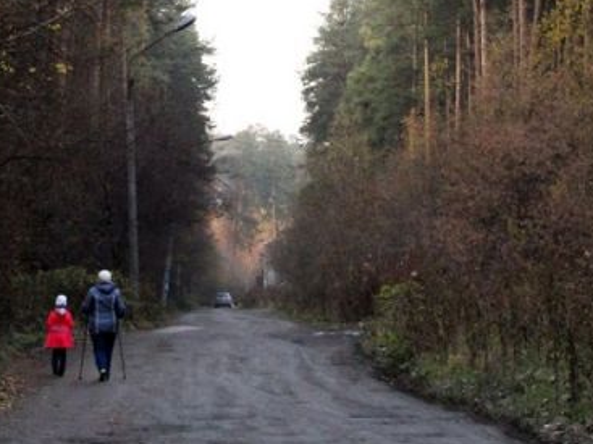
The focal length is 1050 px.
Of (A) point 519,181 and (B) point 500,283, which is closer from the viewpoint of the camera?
(B) point 500,283

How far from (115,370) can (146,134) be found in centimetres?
2152

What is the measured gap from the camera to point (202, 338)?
27.1 meters

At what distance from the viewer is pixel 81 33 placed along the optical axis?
2572cm

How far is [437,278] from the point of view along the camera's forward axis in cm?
1835

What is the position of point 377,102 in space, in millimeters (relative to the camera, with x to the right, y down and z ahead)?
(4277, -6350, 56302)

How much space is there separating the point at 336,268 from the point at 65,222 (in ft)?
39.8

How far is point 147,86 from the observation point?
146 ft

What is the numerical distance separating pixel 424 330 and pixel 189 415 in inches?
289

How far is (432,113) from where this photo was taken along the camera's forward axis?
4869 cm

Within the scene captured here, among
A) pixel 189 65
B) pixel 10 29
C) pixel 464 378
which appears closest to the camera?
pixel 10 29

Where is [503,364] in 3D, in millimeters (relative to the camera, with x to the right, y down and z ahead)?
(2978, 2054, 15248)

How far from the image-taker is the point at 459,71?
147 ft

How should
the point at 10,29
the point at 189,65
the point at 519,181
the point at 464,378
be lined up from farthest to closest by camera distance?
the point at 189,65 → the point at 519,181 → the point at 464,378 → the point at 10,29

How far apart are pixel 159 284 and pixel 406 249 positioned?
26.8 metres

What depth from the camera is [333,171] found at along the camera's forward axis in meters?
48.7

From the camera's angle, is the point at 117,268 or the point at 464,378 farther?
the point at 117,268

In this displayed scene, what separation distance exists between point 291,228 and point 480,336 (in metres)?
41.9

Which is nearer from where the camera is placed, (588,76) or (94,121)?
(588,76)

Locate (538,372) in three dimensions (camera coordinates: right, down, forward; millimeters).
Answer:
(3169, 1971, 13868)

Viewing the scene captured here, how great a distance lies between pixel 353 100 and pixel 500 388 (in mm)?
46015

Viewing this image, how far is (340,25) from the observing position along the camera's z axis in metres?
74.3

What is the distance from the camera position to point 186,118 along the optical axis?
48.0 m
